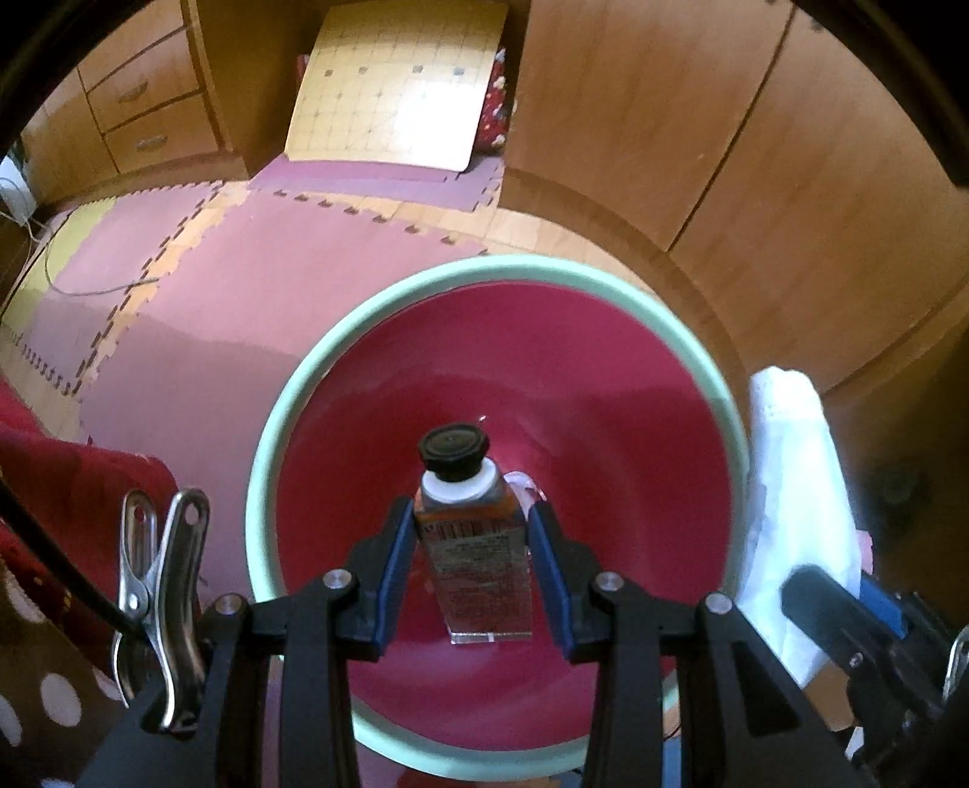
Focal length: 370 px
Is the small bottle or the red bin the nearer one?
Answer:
the small bottle
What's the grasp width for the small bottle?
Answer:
0.033 meters
